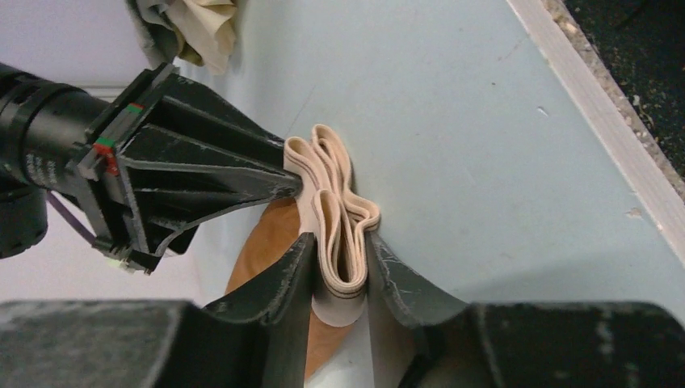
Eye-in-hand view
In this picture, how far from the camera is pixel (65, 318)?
Close to 1.3 inches.
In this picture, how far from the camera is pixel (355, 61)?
Close to 5.8 inches.
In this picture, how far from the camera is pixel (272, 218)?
Close to 8.2 inches.
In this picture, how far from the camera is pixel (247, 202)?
Close to 7.4 inches.
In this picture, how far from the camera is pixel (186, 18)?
Close to 11.0 inches.
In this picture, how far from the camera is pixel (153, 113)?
Close to 6.6 inches.
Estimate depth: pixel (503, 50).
I'd estimate 3.6 inches.
